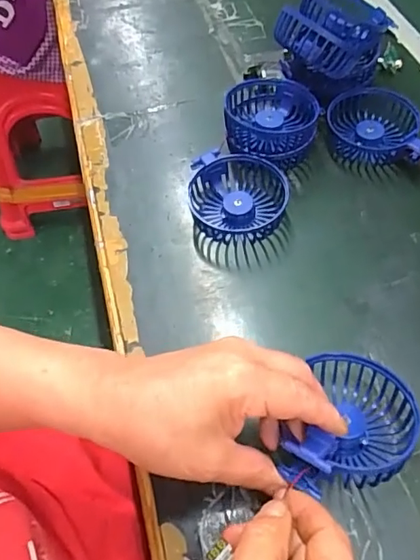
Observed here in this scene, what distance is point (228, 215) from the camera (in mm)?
445

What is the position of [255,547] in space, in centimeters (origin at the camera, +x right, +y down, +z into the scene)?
(2.2, 12.8, 24.9)

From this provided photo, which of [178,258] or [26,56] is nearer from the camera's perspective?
[178,258]

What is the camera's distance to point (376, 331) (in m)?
0.391

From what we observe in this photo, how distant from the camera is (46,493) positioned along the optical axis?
421mm

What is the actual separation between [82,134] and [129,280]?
0.196 m

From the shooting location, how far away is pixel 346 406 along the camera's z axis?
345mm

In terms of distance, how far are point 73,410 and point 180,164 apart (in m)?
0.280

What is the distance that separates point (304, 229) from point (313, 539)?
0.262 metres

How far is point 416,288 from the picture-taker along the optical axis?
40.9 centimetres

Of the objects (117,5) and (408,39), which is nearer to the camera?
(408,39)

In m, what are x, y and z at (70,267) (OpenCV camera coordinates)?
(-0.356, -0.033, 1.292)

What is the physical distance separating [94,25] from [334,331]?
0.504 metres

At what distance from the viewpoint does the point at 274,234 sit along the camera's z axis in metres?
0.442

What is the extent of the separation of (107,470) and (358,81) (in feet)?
1.461

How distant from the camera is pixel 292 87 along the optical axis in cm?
48.1

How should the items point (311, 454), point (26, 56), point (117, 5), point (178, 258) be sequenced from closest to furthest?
point (311, 454)
point (178, 258)
point (117, 5)
point (26, 56)

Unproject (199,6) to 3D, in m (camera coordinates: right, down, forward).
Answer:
(-0.015, -0.362, 0.637)

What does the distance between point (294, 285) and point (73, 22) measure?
18.38 inches

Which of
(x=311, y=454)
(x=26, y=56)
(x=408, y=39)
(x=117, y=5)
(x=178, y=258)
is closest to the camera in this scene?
(x=311, y=454)

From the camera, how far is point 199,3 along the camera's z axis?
2.103 feet

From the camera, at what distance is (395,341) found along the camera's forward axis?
386 mm
